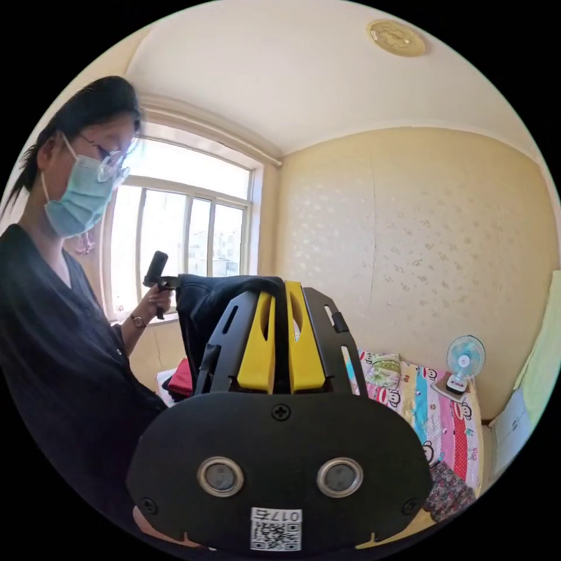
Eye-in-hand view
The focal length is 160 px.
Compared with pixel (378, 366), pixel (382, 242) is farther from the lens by 0.8 ft.
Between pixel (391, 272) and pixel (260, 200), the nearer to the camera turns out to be pixel (391, 272).
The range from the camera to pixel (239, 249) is 7.6 ft.
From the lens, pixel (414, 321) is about 4.3 ft away.
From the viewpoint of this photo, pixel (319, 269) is 6.7 ft away.
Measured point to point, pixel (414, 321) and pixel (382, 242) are 3.0 ft apart.
